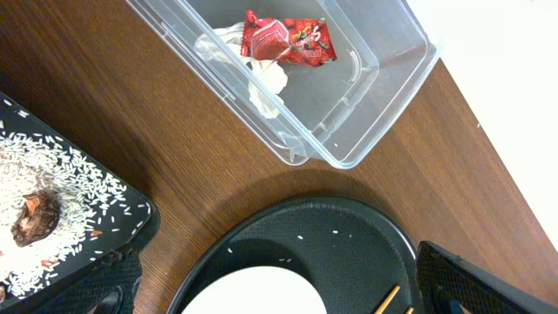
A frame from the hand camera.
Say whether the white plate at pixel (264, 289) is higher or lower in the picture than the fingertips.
In the picture, the white plate at pixel (264, 289) appears lower than the fingertips.
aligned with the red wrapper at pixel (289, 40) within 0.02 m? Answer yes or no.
no
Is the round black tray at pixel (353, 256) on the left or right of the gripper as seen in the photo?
Right, as far as I can tell.
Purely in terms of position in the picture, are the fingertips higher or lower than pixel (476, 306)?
In the picture, the fingertips appear higher than pixel (476, 306).
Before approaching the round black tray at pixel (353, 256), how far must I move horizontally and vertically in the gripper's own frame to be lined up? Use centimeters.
You'd move 9.7 cm right and 21.1 cm down.
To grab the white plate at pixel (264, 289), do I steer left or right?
Pretty sure it's left.
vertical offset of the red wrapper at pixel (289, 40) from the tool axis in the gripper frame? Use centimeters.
It's 5.1 cm up.
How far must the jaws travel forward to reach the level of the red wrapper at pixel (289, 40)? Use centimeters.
Around 26.4 cm forward.
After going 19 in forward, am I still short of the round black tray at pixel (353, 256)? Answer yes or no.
no
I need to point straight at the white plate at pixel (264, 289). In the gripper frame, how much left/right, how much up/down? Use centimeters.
Go 1.8 cm left and 20.5 cm down.
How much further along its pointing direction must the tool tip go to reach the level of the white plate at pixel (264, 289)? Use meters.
Looks like 0.153 m.
